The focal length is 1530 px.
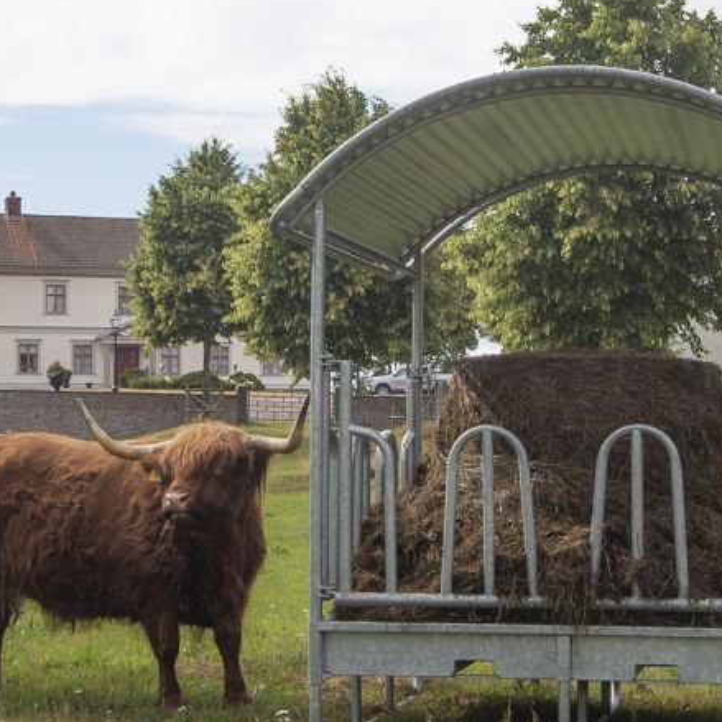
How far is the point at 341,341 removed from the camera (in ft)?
127

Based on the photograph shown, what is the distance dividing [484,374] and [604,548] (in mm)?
1270

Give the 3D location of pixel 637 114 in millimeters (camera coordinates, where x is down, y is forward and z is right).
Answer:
(-1395, 8676, 1563)

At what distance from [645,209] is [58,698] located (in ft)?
71.0

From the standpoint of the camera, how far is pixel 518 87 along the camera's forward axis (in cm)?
820

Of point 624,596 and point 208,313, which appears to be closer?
point 624,596

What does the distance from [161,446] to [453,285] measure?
1228 inches

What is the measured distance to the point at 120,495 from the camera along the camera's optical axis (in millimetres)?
9798

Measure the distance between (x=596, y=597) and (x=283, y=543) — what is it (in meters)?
13.7

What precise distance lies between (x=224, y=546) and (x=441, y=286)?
30.3m

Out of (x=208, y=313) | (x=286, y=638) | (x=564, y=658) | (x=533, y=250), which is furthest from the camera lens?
(x=208, y=313)

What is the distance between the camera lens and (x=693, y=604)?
24.8 feet

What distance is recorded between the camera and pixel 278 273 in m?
39.4

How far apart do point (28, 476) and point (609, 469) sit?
401 cm

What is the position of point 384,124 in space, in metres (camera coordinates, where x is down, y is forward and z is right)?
(-1.26, 8.22, 0.12)

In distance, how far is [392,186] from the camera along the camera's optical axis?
30.6 ft

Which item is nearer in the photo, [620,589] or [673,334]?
[620,589]

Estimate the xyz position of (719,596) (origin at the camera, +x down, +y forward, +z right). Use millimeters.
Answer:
(1213, 7830, 1851)

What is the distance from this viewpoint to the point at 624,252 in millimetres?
28717

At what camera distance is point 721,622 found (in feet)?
25.4

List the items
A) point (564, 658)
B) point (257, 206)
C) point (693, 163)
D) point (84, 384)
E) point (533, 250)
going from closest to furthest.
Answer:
point (564, 658) → point (693, 163) → point (533, 250) → point (257, 206) → point (84, 384)

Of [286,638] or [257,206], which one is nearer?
[286,638]

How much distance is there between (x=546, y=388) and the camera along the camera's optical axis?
838cm
